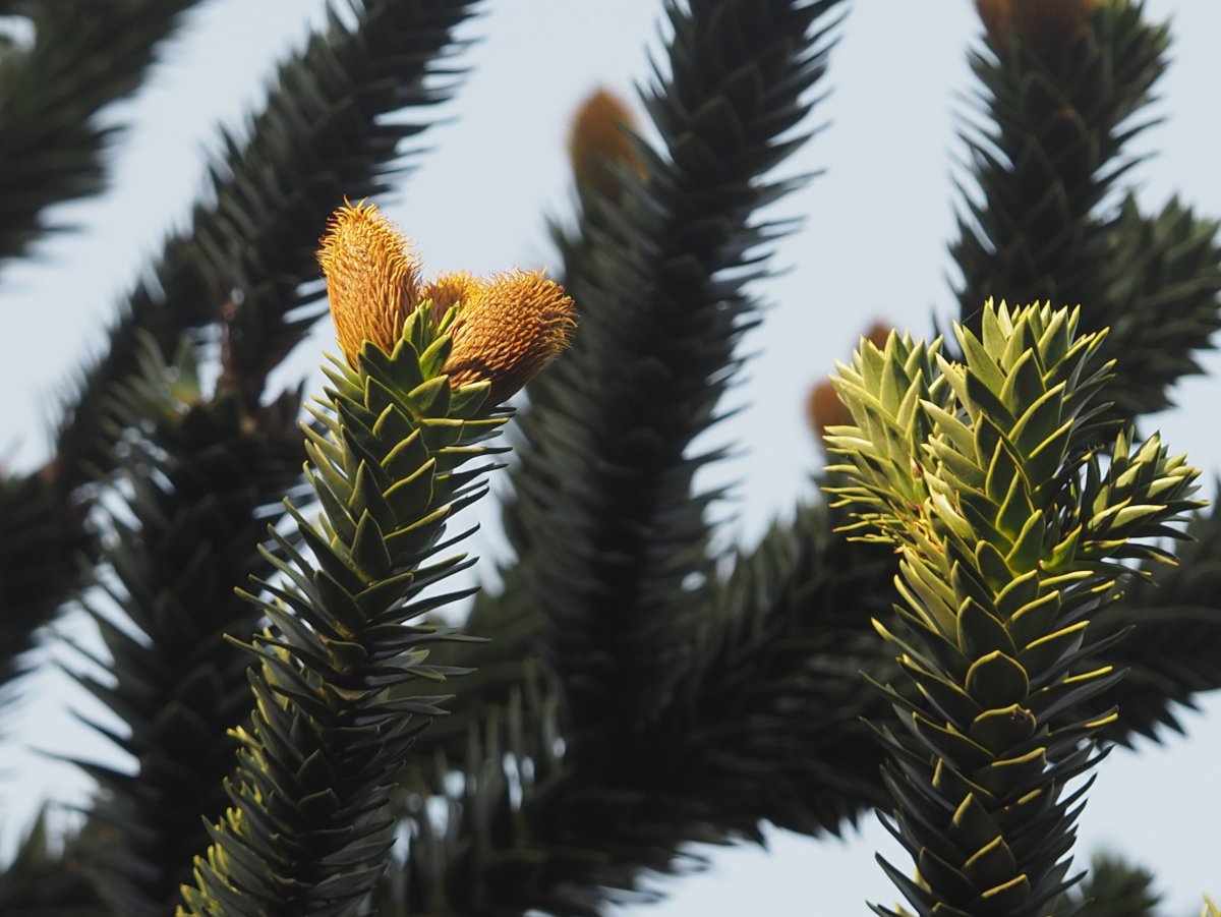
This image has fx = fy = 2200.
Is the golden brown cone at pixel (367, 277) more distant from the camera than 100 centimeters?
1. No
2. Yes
2. Yes
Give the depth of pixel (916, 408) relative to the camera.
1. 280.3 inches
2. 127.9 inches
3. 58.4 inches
3. 58.4 inches
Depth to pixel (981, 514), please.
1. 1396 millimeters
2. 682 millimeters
1. 1396 millimeters
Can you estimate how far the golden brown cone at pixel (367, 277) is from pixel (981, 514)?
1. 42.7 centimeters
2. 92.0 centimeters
1. 42.7 centimeters
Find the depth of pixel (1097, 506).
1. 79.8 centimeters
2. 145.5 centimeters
2. 145.5 centimeters
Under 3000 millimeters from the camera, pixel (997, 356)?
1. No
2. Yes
2. Yes
